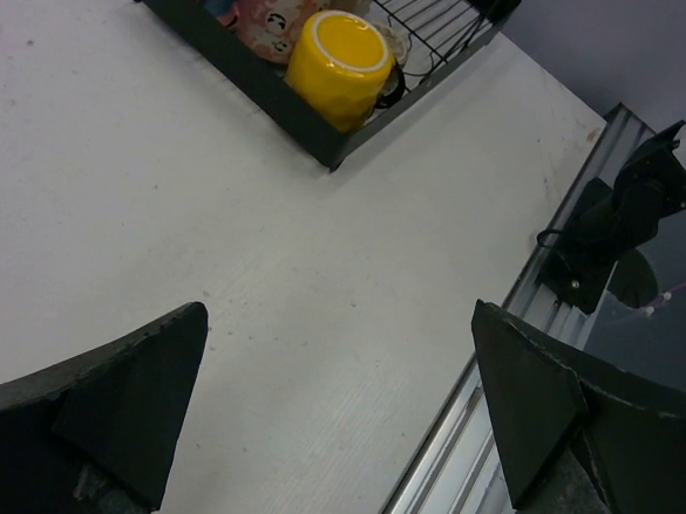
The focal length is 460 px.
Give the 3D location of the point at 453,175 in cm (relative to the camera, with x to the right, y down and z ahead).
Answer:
(12.6, -9.3, 51.6)

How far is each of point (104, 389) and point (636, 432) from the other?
95 millimetres

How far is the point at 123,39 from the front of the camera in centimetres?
45.1

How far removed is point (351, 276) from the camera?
0.418m

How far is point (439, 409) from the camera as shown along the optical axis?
0.389 metres

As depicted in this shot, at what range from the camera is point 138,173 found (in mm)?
396

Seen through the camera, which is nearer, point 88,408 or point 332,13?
point 88,408

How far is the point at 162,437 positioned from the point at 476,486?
32.2 centimetres

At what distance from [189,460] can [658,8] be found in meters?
0.758

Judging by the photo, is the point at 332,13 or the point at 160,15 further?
the point at 160,15

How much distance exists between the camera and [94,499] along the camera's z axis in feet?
0.301

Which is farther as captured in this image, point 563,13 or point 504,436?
point 563,13

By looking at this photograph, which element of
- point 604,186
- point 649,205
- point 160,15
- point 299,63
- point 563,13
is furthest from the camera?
point 563,13

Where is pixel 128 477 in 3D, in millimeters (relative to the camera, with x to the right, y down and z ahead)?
(-48, 49, 104)

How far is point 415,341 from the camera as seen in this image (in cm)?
41.0

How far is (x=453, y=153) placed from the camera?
53.0 centimetres

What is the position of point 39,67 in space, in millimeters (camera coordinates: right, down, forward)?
(-268, -168, 410)

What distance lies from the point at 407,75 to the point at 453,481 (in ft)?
1.401

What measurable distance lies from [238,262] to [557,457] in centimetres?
33.7

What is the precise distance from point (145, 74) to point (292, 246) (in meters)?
0.222

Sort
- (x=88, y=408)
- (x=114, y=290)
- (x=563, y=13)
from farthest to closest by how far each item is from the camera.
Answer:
(x=563, y=13) → (x=114, y=290) → (x=88, y=408)

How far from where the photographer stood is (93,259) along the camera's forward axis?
0.354 meters

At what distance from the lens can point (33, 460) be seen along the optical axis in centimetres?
7.6
